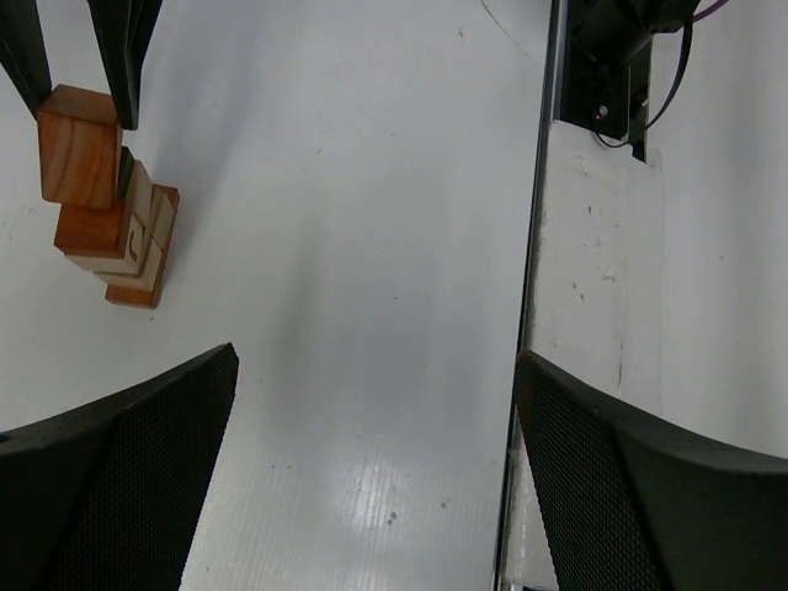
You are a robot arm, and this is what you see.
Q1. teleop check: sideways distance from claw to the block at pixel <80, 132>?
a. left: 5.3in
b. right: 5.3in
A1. a. left: 5.3in

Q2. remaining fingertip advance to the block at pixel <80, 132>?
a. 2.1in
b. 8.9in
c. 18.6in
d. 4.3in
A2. d. 4.3in

